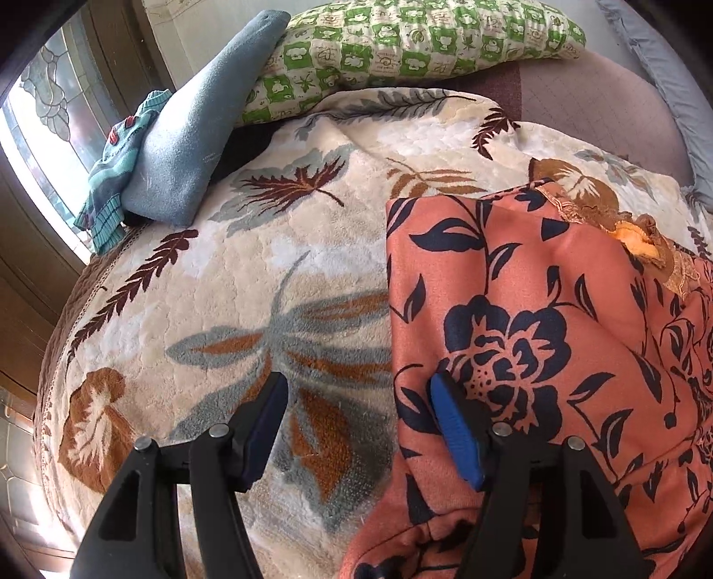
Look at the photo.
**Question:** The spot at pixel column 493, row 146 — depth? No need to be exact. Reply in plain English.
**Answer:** I'd estimate 24 centimeters.

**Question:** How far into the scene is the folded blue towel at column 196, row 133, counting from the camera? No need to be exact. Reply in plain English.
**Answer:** Looks like 22 centimeters.

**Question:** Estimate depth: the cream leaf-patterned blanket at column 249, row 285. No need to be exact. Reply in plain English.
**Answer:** Around 18 centimeters.

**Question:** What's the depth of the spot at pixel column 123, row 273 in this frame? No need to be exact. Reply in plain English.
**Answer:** About 23 centimeters.

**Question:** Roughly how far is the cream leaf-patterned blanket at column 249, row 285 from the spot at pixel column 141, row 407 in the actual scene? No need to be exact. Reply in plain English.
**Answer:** Looks like 12 centimeters.

